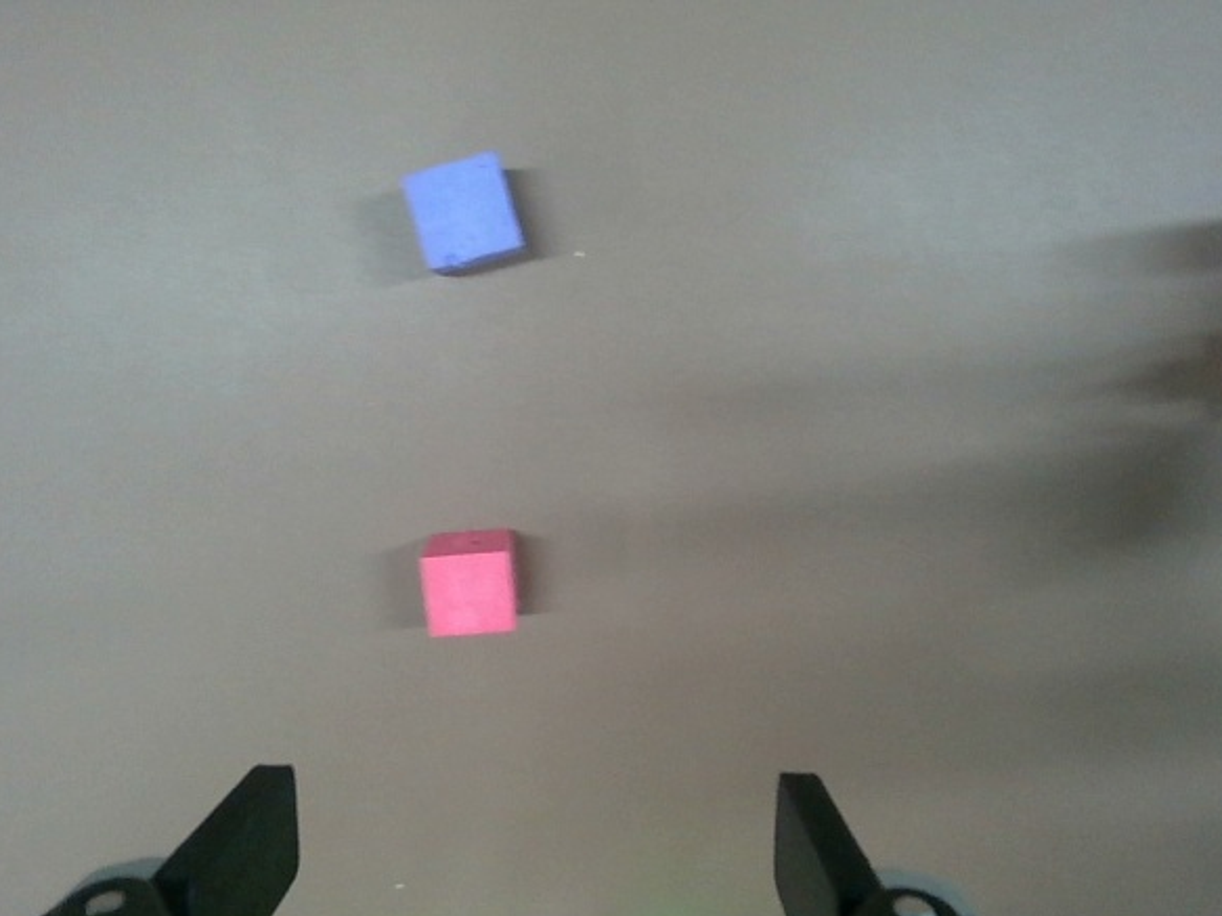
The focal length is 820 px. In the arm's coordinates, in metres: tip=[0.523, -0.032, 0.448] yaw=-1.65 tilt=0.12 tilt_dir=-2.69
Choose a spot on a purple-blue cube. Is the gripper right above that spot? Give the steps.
Purple-blue cube: pixel (462, 210)
Spot straight below the gripper: (537, 478)
Gap right in the image ≈ -0.042 m
Gap up in the image ≈ 0.182 m
Image right, in the arm's axes = (cos(yaw), sin(yaw)) = (cos(-1.65), sin(-1.65)) = (-0.079, -0.997)
Image up, in the arm's axes = (-sin(yaw), cos(yaw)) = (0.997, -0.079)
Move = gap right × image right + gap up × image up = -0.042 × (-0.079, -0.997) + 0.182 × (0.997, -0.079) = (0.185, 0.027) m
Goal = tip + move = (0.523, -0.032) + (0.185, 0.027) = (0.708, -0.005) m
Length of the move = √(0.185² + 0.027²) = 0.187 m
Lined up (within 0.02 m)? 0.187 ≥ 0.02, so no
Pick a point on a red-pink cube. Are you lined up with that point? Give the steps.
Red-pink cube: pixel (472, 585)
Spot straight below the gripper: (537, 478)
Gap right in the image ≈ -0.047 m
Gap up in the image ≈ -0.065 m
Image right, in the arm's axes = (cos(yaw), sin(yaw)) = (cos(-1.65), sin(-1.65)) = (-0.079, -0.997)
Image up, in the arm's axes = (-sin(yaw), cos(yaw)) = (0.997, -0.079)
Move = gap right × image right + gap up × image up = -0.047 × (-0.079, -0.997) + (-0.065) × (0.997, -0.079) = (-0.061, 0.052) m
Goal = tip + move = (0.523, -0.032) + (-0.061, 0.052) = (0.462, 0.020) m
Length of the move = √((-0.061)² + 0.052²) = 0.080 m
Lined up (within 0.02 m)? 0.080 ≥ 0.02, so no
